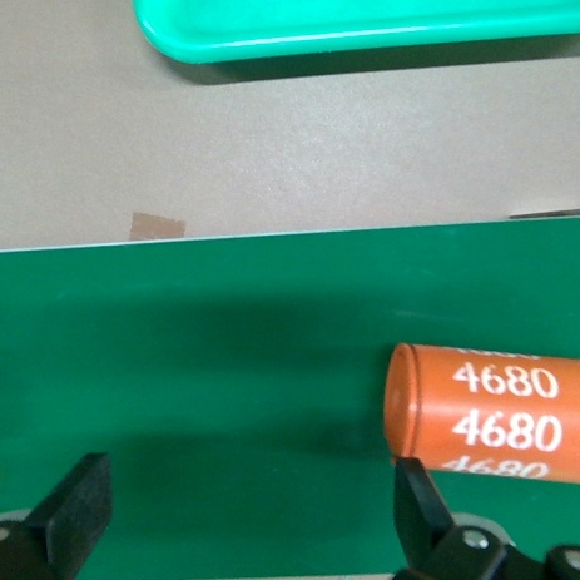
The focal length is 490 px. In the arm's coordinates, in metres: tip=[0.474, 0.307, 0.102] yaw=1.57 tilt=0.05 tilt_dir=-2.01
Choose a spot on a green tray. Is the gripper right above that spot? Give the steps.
Green tray: pixel (198, 26)
Going straight down, the gripper lands at: (265, 427)
Offset right in the picture ~ -0.037 m
Offset up in the picture ~ 0.187 m
Picture right, in the arm's axes = (cos(yaw), sin(yaw)) = (cos(1.57), sin(1.57)) = (0.001, 1.000)
Picture up, in the arm's axes = (-sin(yaw), cos(yaw)) = (-1.000, 0.001)
Move = offset right * picture right + offset up * picture up = -0.037 * (0.001, 1.000) + 0.187 * (-1.000, 0.001) = (-0.187, -0.037) m
Target = tip + move = (0.474, 0.307) + (-0.187, -0.037) = (0.287, 0.270) m
Distance to move = sqrt((-0.187)**2 + (-0.037)**2) = 0.191 m
Lined up (within 0.02 m)? 0.191 >= 0.02, so no
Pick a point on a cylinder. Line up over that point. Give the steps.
Cylinder: pixel (465, 410)
Going straight down, the gripper lands at: (265, 427)
Offset right in the picture ~ 0.070 m
Offset up in the picture ~ 0.020 m
Picture right, in the arm's axes = (cos(yaw), sin(yaw)) = (cos(1.57), sin(1.57)) = (0.001, 1.000)
Picture up, in the arm's axes = (-sin(yaw), cos(yaw)) = (-1.000, 0.001)
Move = offset right * picture right + offset up * picture up = 0.070 * (0.001, 1.000) + 0.020 * (-1.000, 0.001) = (-0.020, 0.070) m
Target = tip + move = (0.474, 0.307) + (-0.020, 0.070) = (0.454, 0.377) m
Distance to move = sqrt((-0.020)**2 + 0.070**2) = 0.073 m
Lined up to begin with (within 0.02 m)? 0.073 >= 0.02, so no
